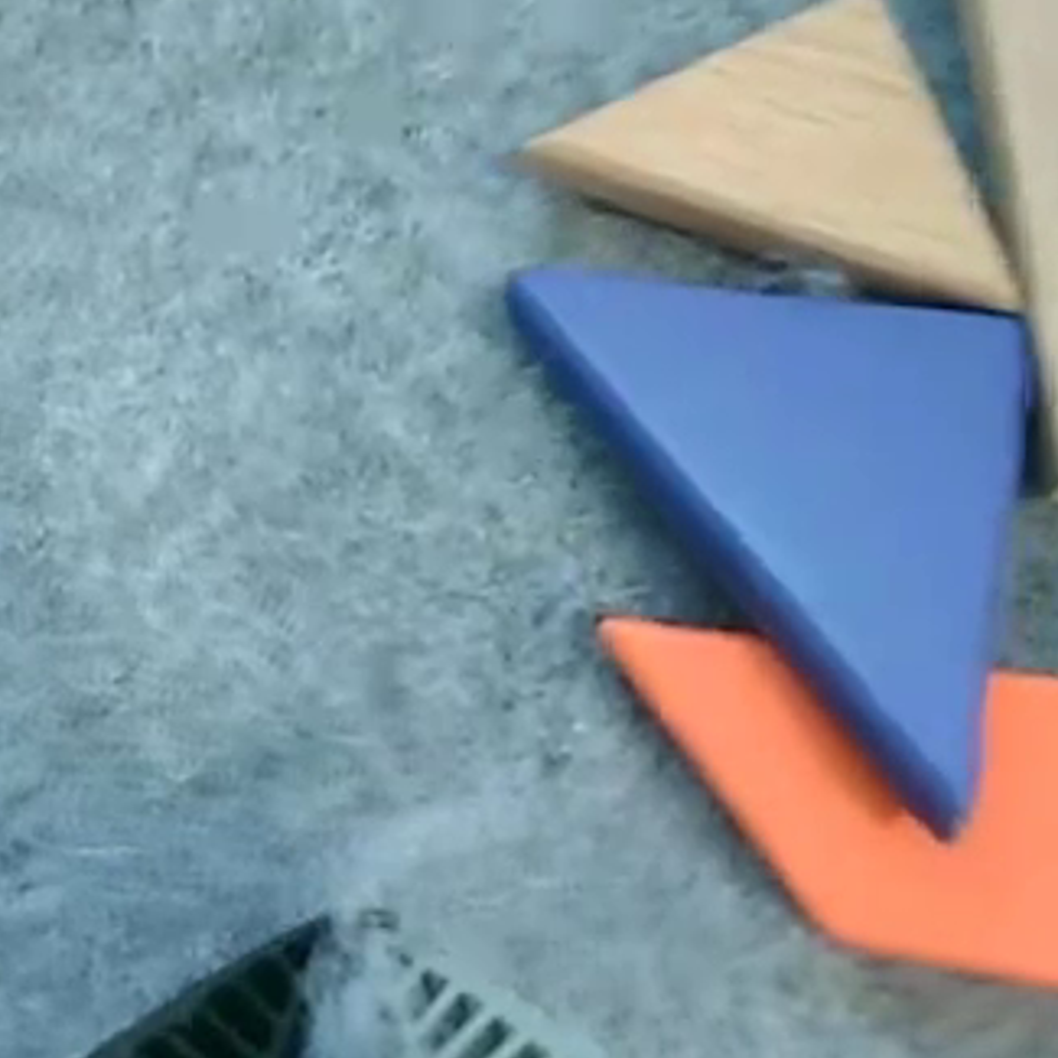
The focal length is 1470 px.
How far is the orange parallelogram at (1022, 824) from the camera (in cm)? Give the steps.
Physical span ≈ 2.5 cm
Edges: (997, 977), (1047, 678)
Span in the image = √((1047 - 997)² + (977 - 678)²) = 303 px
Depth = focal length × physical span / span in the image = 1470 × 2.5 / 303 = 12.1 cm
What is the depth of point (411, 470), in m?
0.146
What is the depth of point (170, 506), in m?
0.152
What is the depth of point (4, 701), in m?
0.154
